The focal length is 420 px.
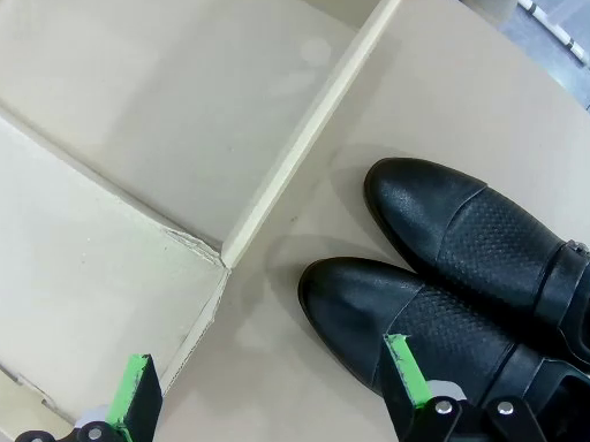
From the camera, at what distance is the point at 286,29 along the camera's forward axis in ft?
0.95

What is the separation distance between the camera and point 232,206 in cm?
28.5

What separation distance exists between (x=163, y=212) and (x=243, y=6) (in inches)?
6.56

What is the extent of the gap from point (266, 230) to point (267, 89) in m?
0.10

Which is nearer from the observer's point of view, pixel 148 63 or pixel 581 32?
pixel 148 63

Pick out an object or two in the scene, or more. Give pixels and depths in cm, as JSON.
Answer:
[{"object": "open box", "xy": [134, 103], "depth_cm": 28.5}, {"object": "worktop", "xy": [444, 81], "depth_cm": 29.0}]

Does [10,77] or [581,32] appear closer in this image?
[10,77]

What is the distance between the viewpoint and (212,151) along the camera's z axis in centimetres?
28.7

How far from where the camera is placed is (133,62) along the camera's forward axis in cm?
28.5

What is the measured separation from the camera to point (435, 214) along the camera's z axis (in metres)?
0.24

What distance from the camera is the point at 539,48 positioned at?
114.8 centimetres

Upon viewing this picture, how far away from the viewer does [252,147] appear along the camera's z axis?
0.29 meters

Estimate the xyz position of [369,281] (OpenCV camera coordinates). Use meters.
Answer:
(0.045, 0.036, 0.249)

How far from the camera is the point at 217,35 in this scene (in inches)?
11.36

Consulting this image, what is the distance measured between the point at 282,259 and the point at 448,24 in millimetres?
222

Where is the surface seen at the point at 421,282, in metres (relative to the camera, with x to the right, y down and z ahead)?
(0.078, 0.038, 0.249)

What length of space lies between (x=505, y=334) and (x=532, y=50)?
50.63 inches
